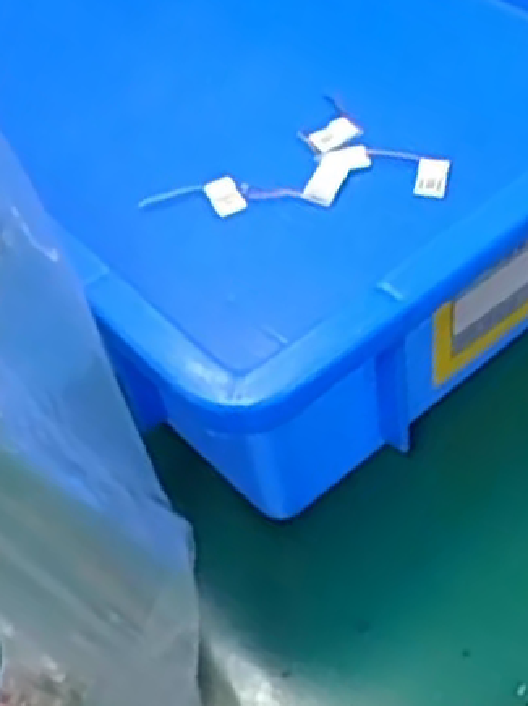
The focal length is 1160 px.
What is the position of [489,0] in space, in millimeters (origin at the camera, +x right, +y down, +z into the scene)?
(104, -162, 515)

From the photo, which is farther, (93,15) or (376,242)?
(93,15)

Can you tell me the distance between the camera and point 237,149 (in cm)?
46.5

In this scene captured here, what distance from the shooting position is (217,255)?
1.423ft

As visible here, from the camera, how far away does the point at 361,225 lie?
436 mm

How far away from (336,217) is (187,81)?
117 mm

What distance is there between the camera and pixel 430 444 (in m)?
0.366

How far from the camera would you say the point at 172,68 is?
51.9 cm

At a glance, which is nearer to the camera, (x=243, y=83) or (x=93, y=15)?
(x=243, y=83)

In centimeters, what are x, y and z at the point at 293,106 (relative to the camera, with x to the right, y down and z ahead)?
(1.2, -10.4, 48.1)

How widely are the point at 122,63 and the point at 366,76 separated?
115 millimetres

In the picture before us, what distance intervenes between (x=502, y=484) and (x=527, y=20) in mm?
241

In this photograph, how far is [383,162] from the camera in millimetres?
449

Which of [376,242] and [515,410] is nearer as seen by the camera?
[515,410]

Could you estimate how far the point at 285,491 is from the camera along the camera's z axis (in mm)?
352

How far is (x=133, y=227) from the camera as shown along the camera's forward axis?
0.447 m

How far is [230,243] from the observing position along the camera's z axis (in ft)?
1.435

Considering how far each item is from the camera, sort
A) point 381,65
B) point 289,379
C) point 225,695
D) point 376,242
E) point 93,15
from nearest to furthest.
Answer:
point 289,379 < point 225,695 < point 376,242 < point 381,65 < point 93,15

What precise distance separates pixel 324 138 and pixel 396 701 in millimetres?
228

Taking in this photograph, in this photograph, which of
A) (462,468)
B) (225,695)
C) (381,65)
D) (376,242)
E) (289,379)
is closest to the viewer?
(289,379)

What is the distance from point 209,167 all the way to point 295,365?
18.2 cm

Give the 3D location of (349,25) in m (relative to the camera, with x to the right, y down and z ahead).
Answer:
(0.039, -0.151, 0.520)

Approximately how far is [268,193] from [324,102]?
0.195 ft
